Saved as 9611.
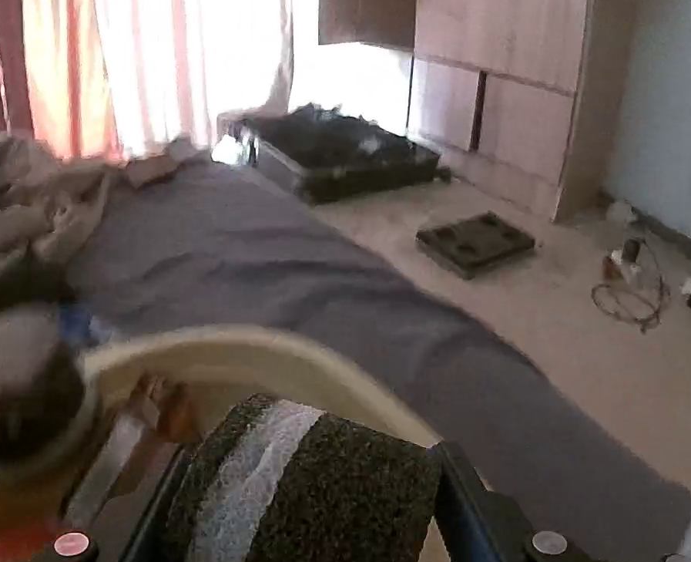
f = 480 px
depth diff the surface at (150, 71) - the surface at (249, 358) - 131 cm
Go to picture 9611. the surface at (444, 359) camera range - 29 cm
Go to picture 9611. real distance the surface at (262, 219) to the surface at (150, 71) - 149 cm
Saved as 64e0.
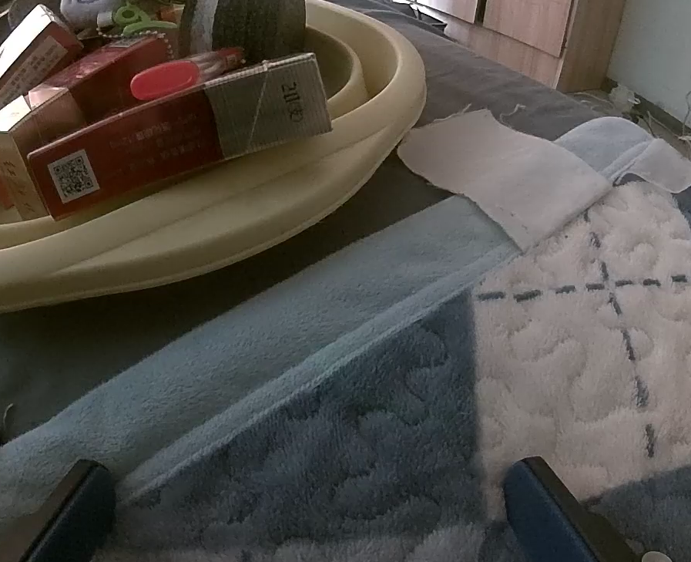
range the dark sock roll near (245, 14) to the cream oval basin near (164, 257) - 14 cm
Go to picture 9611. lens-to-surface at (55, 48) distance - 126 cm
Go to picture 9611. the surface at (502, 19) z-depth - 137 cm
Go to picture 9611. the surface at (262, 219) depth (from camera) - 42 cm
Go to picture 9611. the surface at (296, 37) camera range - 184 cm
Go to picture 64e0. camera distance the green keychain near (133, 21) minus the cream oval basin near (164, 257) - 6 cm
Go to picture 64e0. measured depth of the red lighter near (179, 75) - 13 cm
